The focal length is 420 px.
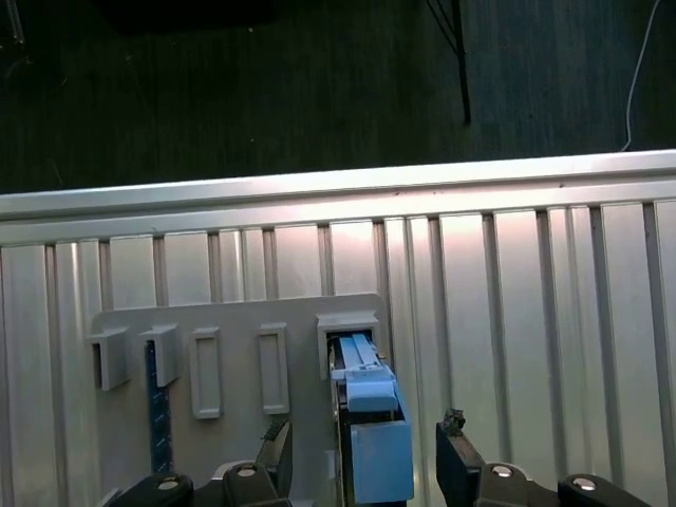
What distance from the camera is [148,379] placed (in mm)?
262

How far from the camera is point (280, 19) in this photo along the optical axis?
1141mm

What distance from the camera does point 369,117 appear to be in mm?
1133

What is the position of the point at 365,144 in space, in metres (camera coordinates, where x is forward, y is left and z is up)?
(1.129, -0.075, 0.308)

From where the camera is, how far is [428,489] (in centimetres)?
29.4

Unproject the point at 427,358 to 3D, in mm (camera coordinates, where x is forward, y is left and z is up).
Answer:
(297, -63, -72)

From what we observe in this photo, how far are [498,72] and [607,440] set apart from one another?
1.098 metres

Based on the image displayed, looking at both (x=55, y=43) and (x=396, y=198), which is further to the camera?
(x=55, y=43)

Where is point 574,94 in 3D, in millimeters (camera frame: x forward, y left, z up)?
(1149, -655, 455)

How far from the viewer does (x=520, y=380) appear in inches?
11.71

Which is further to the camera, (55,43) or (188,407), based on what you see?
(55,43)

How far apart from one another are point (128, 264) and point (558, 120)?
119.8cm

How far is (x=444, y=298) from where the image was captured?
30.0 centimetres

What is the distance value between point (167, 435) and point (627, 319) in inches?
13.14

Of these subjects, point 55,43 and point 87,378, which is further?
point 55,43

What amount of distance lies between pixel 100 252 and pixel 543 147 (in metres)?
1.153

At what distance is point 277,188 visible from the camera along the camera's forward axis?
0.299 m

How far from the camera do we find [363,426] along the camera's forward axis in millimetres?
141

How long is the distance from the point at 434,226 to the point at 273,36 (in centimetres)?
105.2

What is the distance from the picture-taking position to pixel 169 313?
0.289 meters

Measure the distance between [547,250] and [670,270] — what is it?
0.295 ft
